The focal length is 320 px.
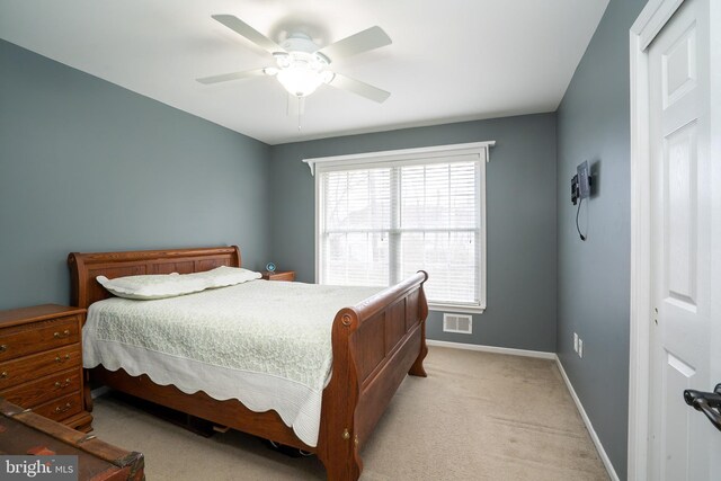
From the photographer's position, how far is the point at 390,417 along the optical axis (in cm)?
231

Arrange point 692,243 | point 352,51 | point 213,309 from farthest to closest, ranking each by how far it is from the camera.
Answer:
point 213,309
point 352,51
point 692,243

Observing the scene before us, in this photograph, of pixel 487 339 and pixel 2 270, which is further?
pixel 487 339

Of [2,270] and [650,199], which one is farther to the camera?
[2,270]

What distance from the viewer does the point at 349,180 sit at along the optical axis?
425 cm

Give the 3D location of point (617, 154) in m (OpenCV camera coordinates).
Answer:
(1.33, -0.44, 1.65)

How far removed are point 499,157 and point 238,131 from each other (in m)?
3.18

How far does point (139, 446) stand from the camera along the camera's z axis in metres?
2.00

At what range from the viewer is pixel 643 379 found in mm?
1374

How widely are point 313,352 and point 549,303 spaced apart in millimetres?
2865

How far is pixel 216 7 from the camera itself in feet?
6.02

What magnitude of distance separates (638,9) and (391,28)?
4.10 ft

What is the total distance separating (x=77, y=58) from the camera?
237 centimetres

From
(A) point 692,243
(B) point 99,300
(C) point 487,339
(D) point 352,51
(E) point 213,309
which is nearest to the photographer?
(A) point 692,243

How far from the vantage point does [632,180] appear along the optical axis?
1.43m

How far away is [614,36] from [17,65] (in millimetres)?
3758

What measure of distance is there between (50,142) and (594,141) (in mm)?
3823

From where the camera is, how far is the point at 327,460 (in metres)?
1.56

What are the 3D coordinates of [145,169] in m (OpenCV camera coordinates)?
(-2.04, -0.67, 3.04)

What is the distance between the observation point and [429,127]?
3834mm

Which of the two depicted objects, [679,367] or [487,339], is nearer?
[679,367]

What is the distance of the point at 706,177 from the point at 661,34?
75cm

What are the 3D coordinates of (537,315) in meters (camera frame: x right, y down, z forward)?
(1.90, 0.81, 3.44)
